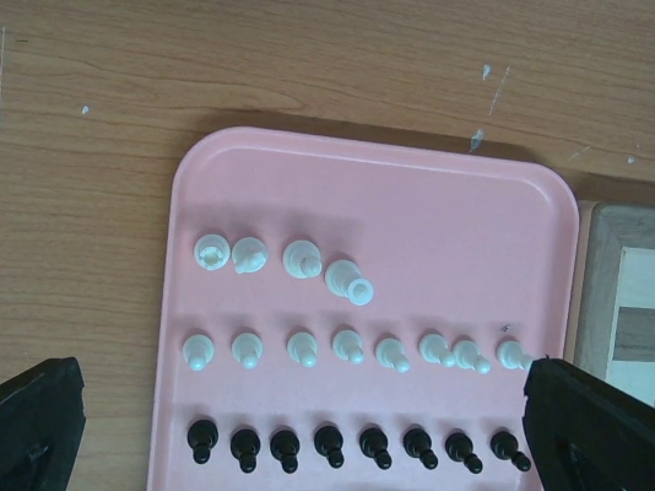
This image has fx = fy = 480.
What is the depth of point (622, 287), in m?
0.259
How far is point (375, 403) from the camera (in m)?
0.264
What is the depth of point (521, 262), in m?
0.273
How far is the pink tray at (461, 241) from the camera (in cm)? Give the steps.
Actual size ≈ 22.0 cm
Edge pixels: (163, 314), (562, 349)
Apparent size = √((562 - 163)² + (349 - 314)²) = 401 px
Distance = focal length · actual size / apparent size = 480 · 22.0 / 401 = 26.3 cm
